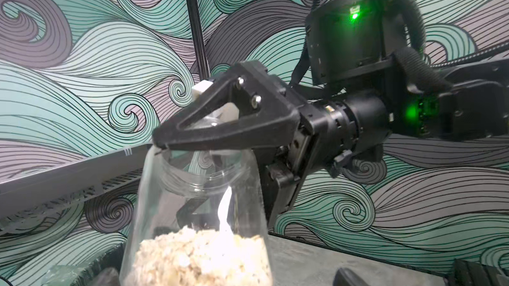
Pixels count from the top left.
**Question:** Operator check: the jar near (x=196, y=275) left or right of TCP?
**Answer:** left

